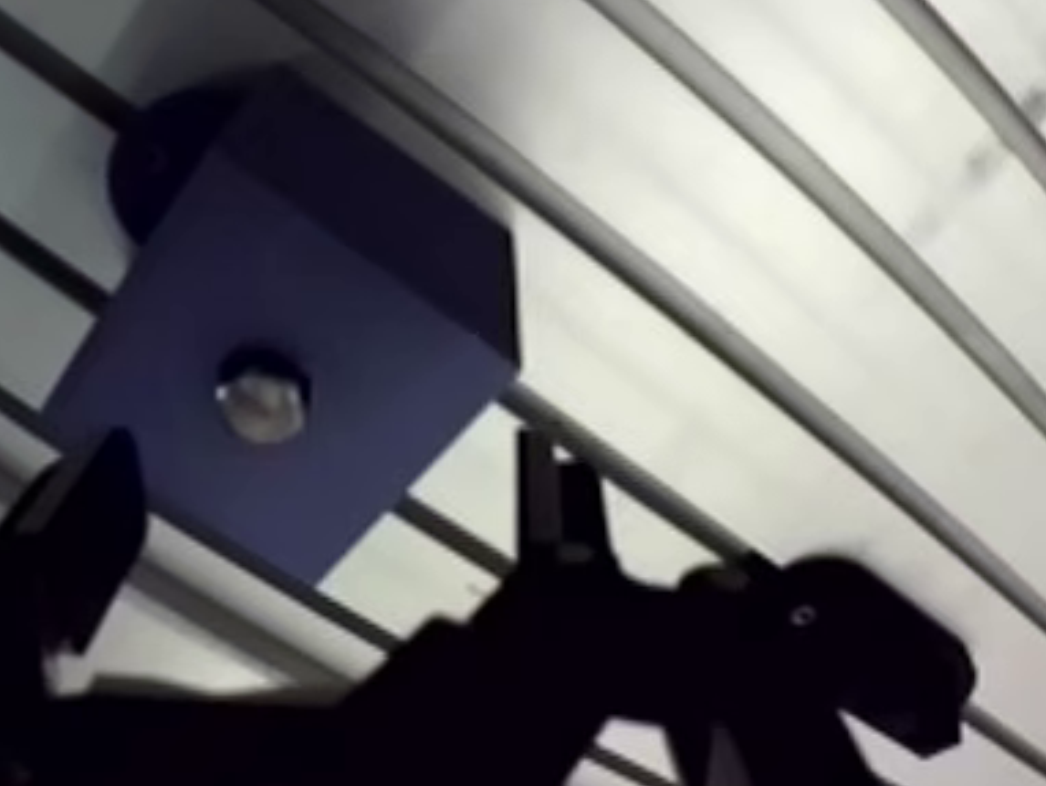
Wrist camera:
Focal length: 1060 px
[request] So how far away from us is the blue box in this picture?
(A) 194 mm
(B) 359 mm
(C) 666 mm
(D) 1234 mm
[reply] A
